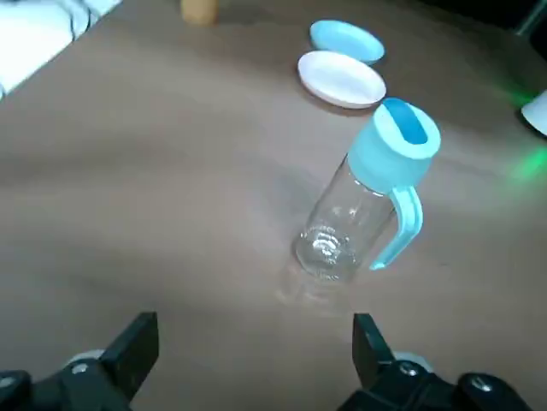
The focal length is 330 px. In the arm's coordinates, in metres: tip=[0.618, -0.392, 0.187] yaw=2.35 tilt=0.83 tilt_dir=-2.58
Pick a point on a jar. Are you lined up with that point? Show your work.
Jar: at (346, 222)
Going straight down, the gripper lands at: (222, 392)
Offset right in the image ≈ 0.097 m
Offset up in the image ≈ 0.137 m
Image right, in the arm's axes = (cos(yaw), sin(yaw)) = (cos(2.35), sin(2.35)) = (-0.703, 0.711)
Image up, in the arm's axes = (-sin(yaw), cos(yaw)) = (-0.711, -0.703)
Move = offset right · image right + offset up · image up = 0.097 · (-0.703, 0.711) + 0.137 · (-0.711, -0.703) = (-0.166, -0.027) m
New position = tip + move = (0.618, -0.392) + (-0.166, -0.027) = (0.452, -0.419) m
Length of the move = √((-0.166)² + (-0.027)²) = 0.168 m
Lined up (within 0.02 m)? 0.168 ≥ 0.02, so no
